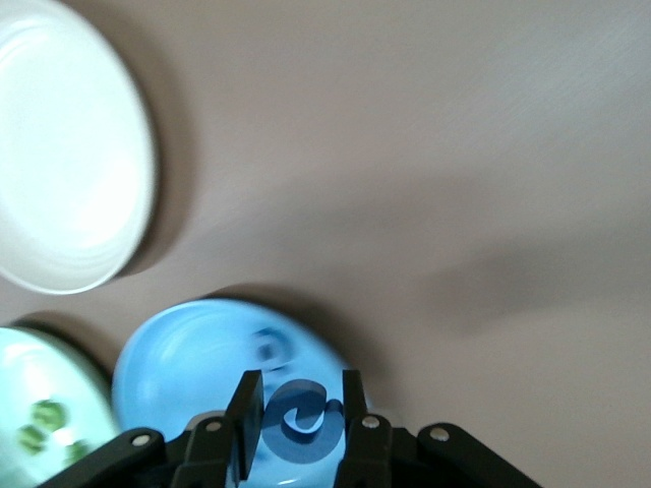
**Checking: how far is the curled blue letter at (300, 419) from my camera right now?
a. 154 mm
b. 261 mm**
a

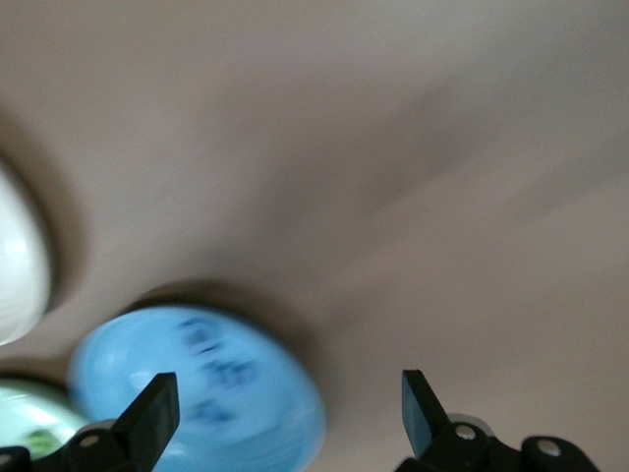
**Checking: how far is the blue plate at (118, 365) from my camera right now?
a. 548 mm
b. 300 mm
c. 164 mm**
b

